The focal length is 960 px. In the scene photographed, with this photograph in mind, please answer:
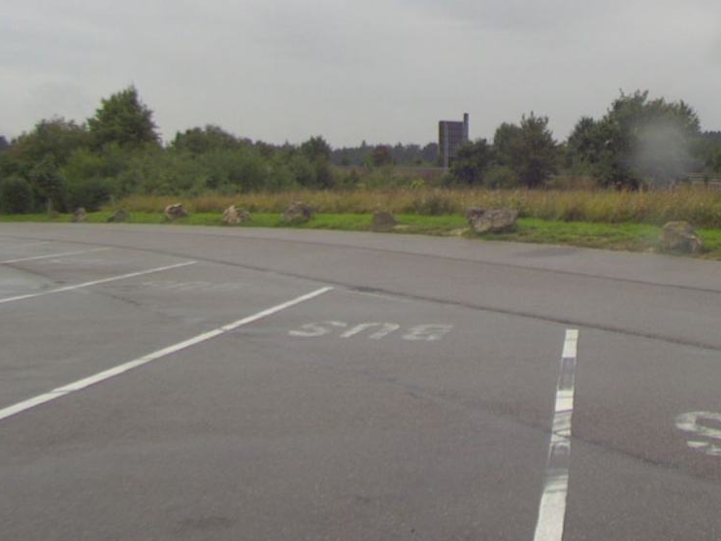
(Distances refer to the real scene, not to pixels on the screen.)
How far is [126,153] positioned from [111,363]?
6623cm

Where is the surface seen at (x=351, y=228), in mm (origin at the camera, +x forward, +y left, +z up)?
(26170, 178, 1093)

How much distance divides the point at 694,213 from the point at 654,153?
44.5m

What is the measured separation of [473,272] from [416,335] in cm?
586

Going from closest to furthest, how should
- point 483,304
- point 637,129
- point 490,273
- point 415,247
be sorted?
point 483,304, point 490,273, point 415,247, point 637,129

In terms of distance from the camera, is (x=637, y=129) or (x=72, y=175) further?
(x=72, y=175)

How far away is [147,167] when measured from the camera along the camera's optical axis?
66.9 metres

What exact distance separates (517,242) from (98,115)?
225ft

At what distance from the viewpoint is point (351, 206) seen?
1281 inches

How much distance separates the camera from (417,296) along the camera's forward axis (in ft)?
40.2

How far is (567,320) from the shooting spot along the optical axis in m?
10.4

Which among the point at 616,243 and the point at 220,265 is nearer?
the point at 220,265

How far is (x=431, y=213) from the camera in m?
28.1

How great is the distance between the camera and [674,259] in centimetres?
1574

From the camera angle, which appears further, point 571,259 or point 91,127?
point 91,127

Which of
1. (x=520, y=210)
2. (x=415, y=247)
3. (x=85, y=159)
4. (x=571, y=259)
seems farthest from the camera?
(x=85, y=159)

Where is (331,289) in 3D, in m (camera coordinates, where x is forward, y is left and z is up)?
(13.26, 0.36, -0.24)

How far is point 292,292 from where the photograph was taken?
12.9 m

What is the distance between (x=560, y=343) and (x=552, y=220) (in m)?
14.0

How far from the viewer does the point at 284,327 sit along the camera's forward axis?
9.89 m

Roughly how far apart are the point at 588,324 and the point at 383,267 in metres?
6.50

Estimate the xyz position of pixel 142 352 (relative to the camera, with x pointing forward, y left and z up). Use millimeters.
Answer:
(8738, 1868, -670)

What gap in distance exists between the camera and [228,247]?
21.0m
